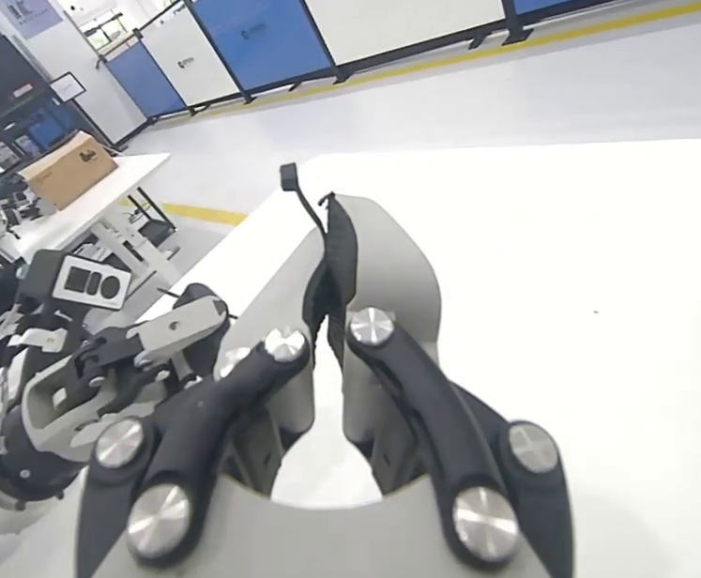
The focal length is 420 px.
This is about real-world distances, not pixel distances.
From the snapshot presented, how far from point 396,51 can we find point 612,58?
1.303m

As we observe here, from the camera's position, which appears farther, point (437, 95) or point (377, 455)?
point (437, 95)

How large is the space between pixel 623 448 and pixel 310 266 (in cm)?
25.9

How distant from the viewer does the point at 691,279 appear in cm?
30.8

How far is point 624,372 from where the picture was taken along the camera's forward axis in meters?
0.295

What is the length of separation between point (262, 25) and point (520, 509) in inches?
132.91

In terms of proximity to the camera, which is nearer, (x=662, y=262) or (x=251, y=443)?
(x=251, y=443)

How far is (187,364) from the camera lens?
0.273 m

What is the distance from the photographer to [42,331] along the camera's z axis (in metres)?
0.285

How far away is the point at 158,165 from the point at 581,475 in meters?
1.353

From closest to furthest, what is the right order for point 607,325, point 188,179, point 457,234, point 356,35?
1. point 607,325
2. point 457,234
3. point 356,35
4. point 188,179

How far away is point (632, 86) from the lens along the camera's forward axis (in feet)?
4.548

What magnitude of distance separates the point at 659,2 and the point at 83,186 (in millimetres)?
2398

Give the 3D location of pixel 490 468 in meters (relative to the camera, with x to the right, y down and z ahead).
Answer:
(0.021, 0.026, 0.067)

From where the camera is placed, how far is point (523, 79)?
1.724 metres

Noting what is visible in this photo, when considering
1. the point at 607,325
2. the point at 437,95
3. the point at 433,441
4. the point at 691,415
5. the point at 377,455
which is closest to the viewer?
the point at 433,441

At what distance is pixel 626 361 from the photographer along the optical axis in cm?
29.8

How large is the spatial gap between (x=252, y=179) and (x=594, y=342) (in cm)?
228.3

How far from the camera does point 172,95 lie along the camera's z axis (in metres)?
3.807

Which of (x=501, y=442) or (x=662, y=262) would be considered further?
(x=662, y=262)

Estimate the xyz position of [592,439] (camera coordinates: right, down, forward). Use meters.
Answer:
(0.155, 0.093, 0.282)

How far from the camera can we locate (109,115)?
3.531 m

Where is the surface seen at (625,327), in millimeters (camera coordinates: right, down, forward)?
(203, 25, 311)
